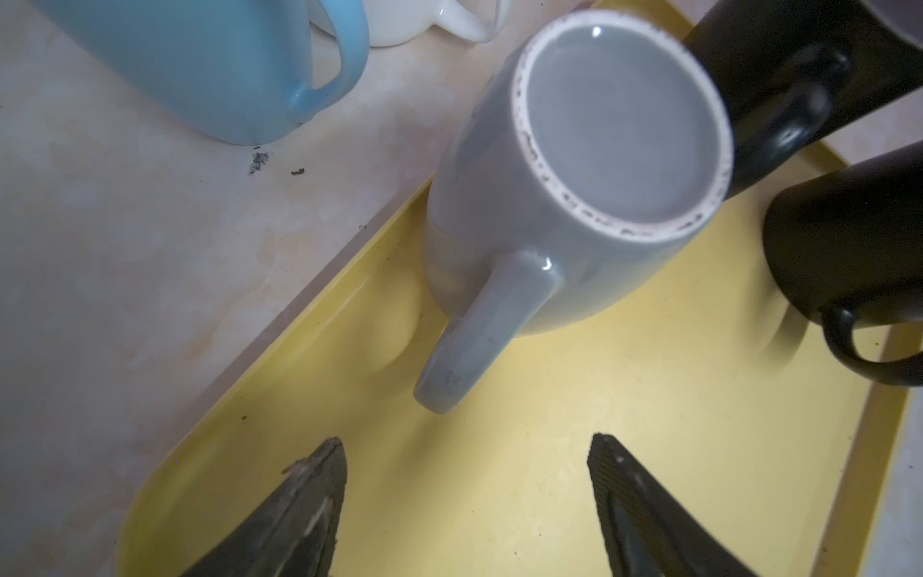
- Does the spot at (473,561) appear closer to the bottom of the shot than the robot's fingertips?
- Yes
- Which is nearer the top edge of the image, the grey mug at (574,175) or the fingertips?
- The grey mug at (574,175)
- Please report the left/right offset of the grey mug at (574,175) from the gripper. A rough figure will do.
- Right: 2 centimetres
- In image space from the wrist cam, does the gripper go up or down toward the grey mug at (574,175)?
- Up
